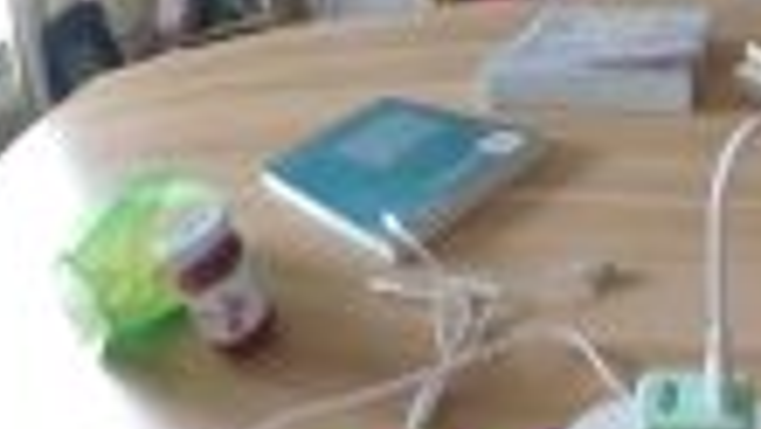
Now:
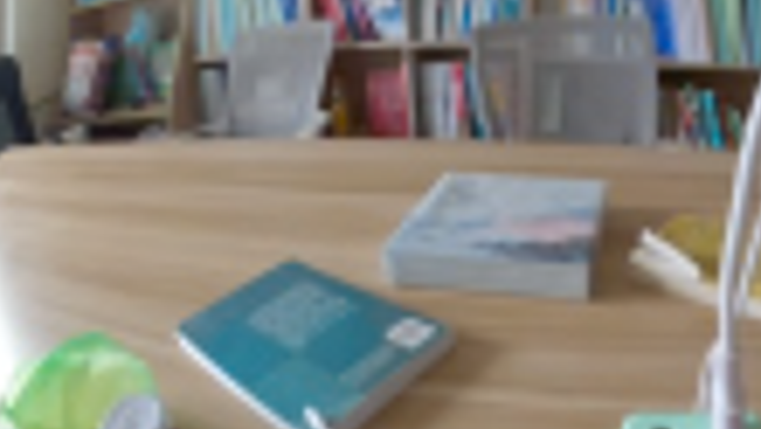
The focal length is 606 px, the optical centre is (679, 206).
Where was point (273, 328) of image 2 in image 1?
[360, 154]
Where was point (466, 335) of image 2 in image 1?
[562, 145]
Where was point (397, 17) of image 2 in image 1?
out of view
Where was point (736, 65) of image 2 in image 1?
out of view
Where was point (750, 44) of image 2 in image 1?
out of view
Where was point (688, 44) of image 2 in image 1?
out of view
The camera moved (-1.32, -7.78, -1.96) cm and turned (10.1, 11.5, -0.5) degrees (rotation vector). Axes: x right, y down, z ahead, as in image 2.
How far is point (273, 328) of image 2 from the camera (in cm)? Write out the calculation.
In image 1: (360, 154)
Lens distortion: too large to triangulate
Estimated depth ≈ 43.5 cm
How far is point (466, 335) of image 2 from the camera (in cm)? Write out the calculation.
In image 1: (562, 145)
Lens distortion: too large to triangulate
Estimated depth ≈ 50.2 cm
